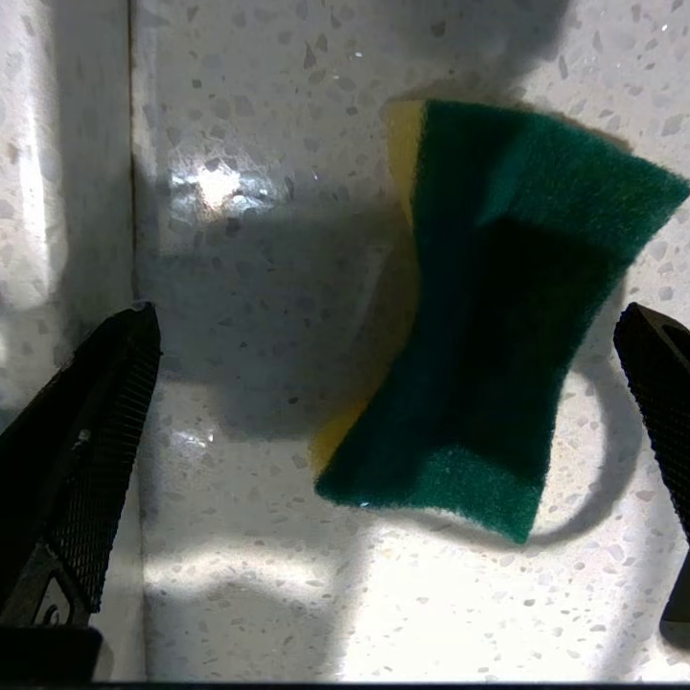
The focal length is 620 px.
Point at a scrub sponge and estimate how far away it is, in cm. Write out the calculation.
Location: (490, 315)
Opposite edges: (459, 515), (556, 118)
Size in the image = sqrt((556 - 459)^2 + (515 - 118)^2) = 409 px
Real size: about 8.4 cm
Depth = focal length * real size / size in the image = 620 * 8.4 / 409 = 12.7 cm
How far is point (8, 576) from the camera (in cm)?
6.5
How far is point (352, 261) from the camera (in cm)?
13.7
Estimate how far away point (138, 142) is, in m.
0.125
